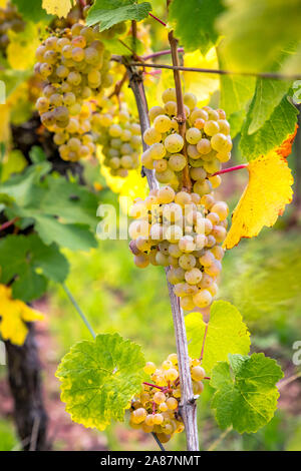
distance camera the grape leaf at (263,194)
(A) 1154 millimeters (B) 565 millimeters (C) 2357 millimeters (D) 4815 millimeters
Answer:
(B)
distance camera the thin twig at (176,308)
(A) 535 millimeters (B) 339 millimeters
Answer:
(A)
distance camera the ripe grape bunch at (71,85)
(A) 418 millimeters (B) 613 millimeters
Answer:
(B)
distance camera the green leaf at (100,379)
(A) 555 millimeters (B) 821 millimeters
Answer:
(A)
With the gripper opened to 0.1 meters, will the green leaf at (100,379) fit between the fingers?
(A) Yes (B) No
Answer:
(A)
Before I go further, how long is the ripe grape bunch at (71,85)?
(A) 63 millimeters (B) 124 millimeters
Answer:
(B)
